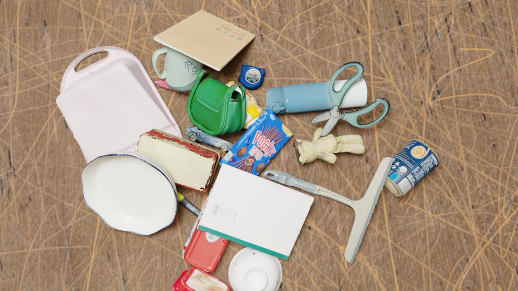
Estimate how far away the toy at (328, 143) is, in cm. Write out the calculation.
Opposite edges: (293, 146), (363, 143)
True span ≈ 15.3 cm
Apparent span = sqrt((363 - 293)^2 + (146 - 143)^2) = 70 px
Focal length ≈ 370 px
Depth = focal length * true span / apparent span = 370 * 15.3 / 70 = 80.9 cm
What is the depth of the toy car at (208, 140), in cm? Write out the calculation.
Opposite edges: (185, 130), (229, 150)
True span ≈ 10.7 cm
Apparent span = sqrt((229 - 185)^2 + (150 - 130)^2) = 48 px
Depth = focal length * true span / apparent span = 370 * 10.7 / 48 = 82.5 cm
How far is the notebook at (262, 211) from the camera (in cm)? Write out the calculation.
Opposite edges: (209, 194), (301, 229)
True span ≈ 20.8 cm
Apparent span = sqrt((301 - 209)^2 + (229 - 194)^2) = 98 px
Depth = focal length * true span / apparent span = 370 * 20.8 / 98 = 78.5 cm
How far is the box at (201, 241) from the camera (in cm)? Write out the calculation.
Opposite edges: (209, 192), (182, 252)
True span ≈ 14.3 cm
Apparent span = sqrt((209 - 182)^2 + (252 - 192)^2) = 66 px
Depth = focal length * true span / apparent span = 370 * 14.3 / 66 = 80.2 cm
